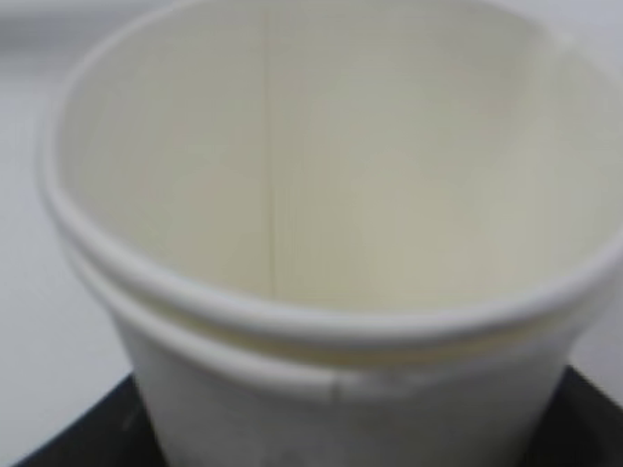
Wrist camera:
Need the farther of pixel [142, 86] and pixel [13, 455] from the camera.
pixel [13, 455]
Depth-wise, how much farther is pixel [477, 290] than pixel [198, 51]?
roughly 21 millimetres
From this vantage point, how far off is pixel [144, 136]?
roughly 88 millimetres
